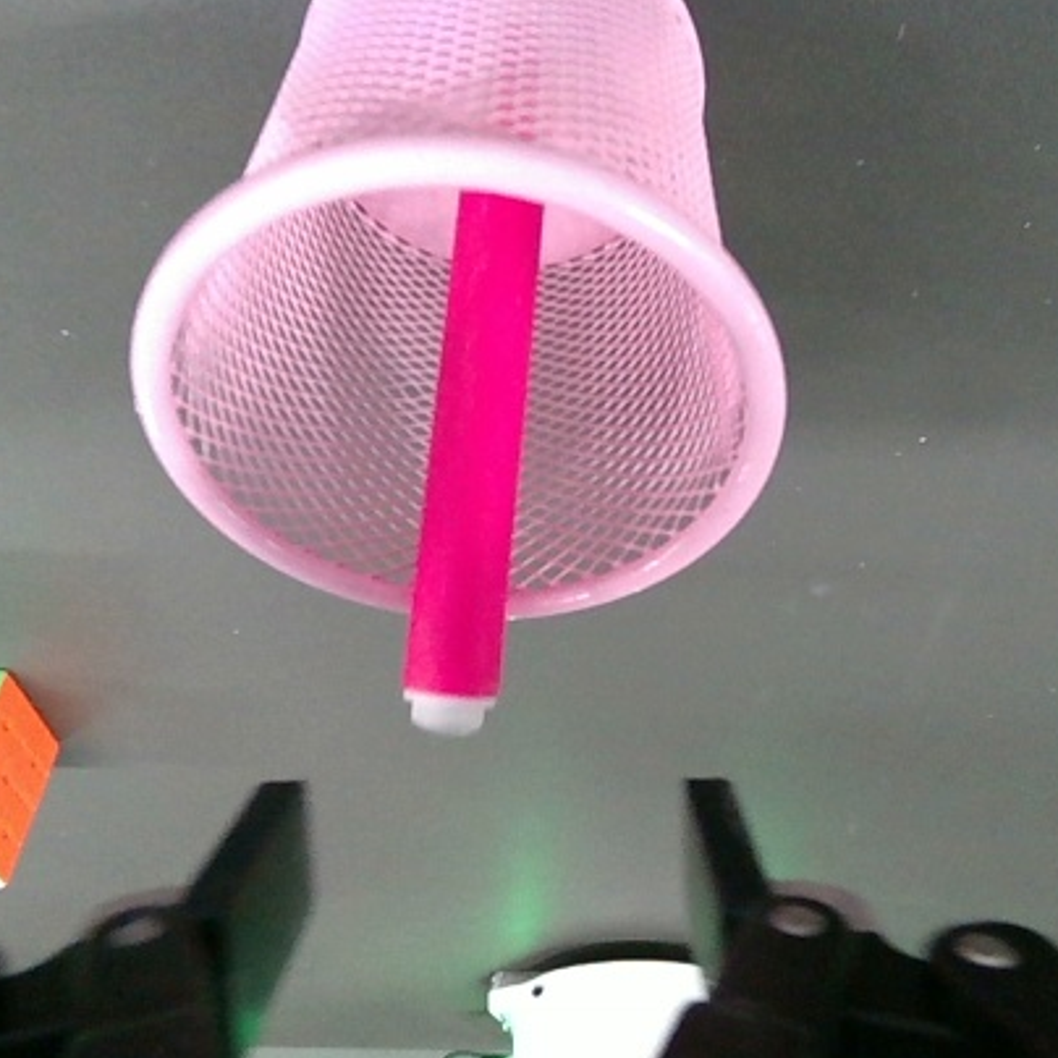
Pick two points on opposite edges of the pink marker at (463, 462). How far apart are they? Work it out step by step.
True size: about 1.4 cm
Endpoints: (429, 459), (520, 469)
Size in the image = sqrt((520 - 429)^2 + (469 - 459)^2) = 92 px
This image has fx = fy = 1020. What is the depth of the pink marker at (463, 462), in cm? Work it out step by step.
Distance from the camera = focal length * true size / size in the image = 1020 * 1.4 / 92 = 15.5 cm
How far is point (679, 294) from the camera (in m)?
0.189
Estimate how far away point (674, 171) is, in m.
0.131
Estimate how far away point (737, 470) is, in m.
0.149
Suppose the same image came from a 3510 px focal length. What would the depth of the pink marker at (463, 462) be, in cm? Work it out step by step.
Distance from the camera = focal length * true size / size in the image = 3510 * 1.4 / 92 = 53.4 cm
